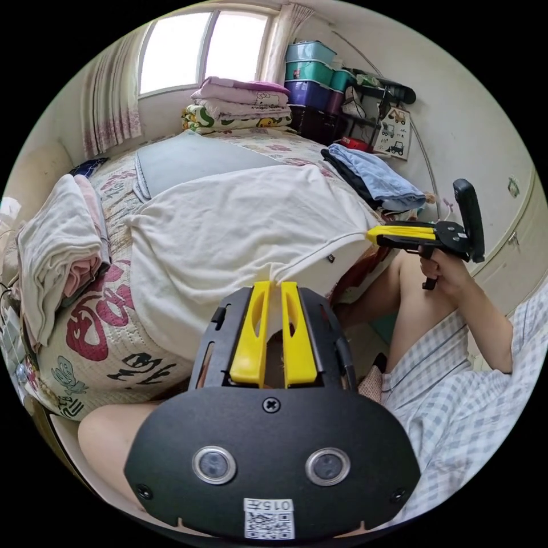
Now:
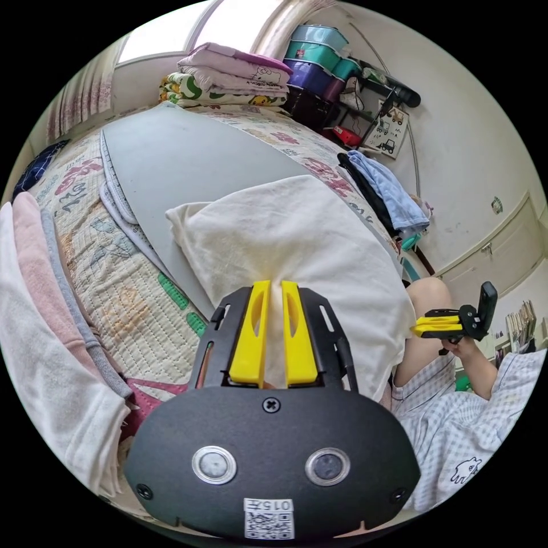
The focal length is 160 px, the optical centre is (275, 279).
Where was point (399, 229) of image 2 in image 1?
[379, 199]
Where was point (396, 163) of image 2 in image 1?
[408, 164]
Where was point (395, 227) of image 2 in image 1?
[374, 197]
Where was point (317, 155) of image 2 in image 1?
[304, 156]
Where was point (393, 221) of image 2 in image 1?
[372, 192]
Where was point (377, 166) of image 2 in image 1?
[357, 153]
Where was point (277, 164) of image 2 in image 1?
[254, 162]
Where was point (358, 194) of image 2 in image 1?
[338, 178]
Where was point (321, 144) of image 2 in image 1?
[316, 149]
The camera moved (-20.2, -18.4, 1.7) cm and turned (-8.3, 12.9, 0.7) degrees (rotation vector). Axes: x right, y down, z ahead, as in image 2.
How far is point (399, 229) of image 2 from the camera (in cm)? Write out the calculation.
In image 1: (379, 199)
Lens distortion: too large to triangulate
Estimated depth ≈ 48.9 cm
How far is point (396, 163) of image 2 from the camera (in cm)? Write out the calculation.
In image 1: (408, 164)
Lens distortion: too large to triangulate
Estimated depth ≈ 145.7 cm
